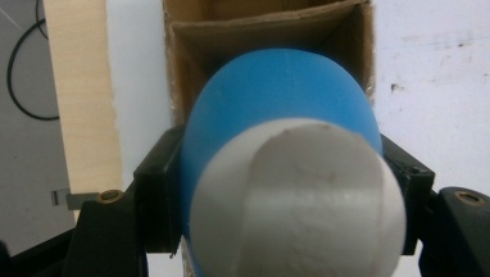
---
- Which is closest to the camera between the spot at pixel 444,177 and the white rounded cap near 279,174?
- the white rounded cap near 279,174
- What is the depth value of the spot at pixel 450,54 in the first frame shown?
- 11.0 inches
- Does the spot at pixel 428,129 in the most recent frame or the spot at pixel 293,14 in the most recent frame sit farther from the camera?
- the spot at pixel 428,129 in the most recent frame
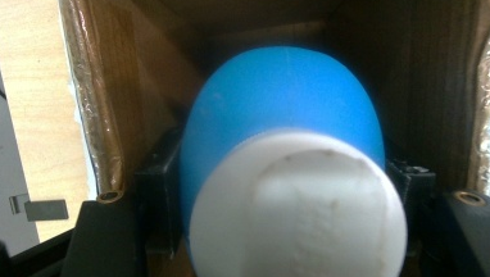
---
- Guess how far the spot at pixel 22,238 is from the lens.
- 40.7 inches
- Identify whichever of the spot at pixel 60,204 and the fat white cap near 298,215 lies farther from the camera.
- the spot at pixel 60,204
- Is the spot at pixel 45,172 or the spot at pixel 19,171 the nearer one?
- the spot at pixel 45,172
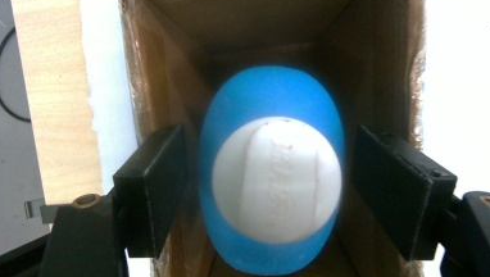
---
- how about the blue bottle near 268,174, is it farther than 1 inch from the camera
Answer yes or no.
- yes
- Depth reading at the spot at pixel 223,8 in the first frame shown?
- 11.2 inches
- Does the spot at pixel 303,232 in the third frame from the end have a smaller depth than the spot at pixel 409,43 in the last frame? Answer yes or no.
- yes
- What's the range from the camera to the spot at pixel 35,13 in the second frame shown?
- 9.7 inches
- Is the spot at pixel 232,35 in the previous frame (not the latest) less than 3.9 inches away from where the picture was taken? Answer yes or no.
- no
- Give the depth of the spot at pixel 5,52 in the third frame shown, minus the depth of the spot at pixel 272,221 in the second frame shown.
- 34.5 inches
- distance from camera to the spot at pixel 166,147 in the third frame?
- 3.2 inches
